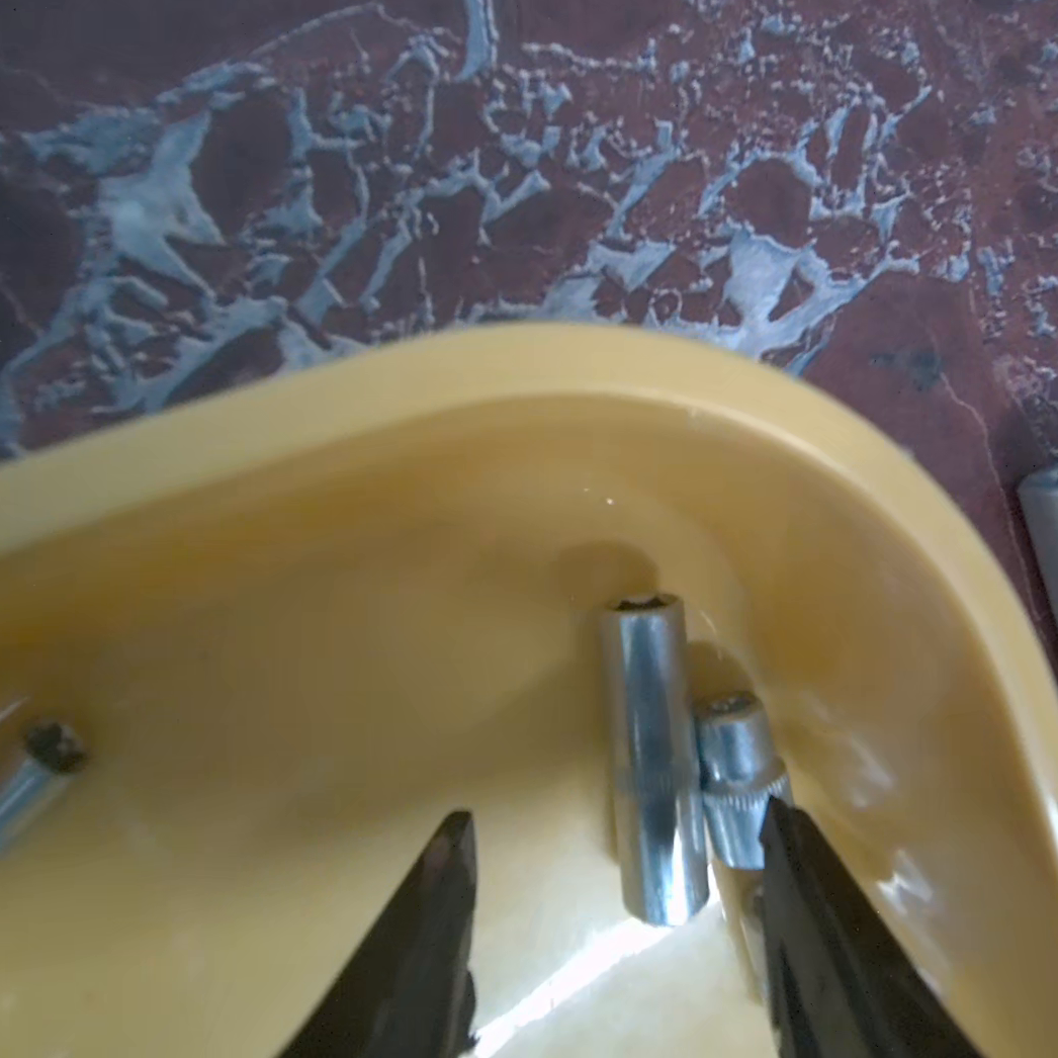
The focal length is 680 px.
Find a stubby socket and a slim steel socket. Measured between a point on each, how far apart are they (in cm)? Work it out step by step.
Stubby socket: at (738, 755), depth ~ 11.3 cm
Slim steel socket: at (644, 742), depth ~ 11.0 cm
Difference across the image ~ 1.6 cm
Depth difference = 11.3 - 11.0 = 0.3 cm
Distance = sqrt(difference across the image**2 + depth difference**2) = sqrt(1.6**2 + 0.3**2) = 1.6 cm
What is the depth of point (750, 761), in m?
0.113
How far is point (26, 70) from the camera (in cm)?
10.7
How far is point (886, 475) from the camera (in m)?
0.063
